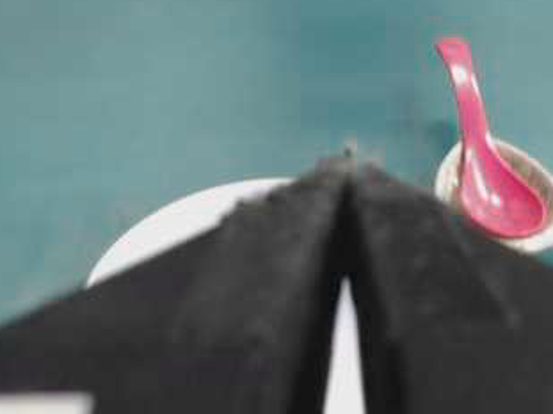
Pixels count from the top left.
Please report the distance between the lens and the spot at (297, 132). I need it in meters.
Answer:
0.623 m
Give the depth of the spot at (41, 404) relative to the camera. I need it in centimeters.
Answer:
6.7 cm
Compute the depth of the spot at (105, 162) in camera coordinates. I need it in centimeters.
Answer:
60.6 cm
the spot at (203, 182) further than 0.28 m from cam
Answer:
yes
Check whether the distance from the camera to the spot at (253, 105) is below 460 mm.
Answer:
no
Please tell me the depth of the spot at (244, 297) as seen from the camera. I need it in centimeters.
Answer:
8.0 cm
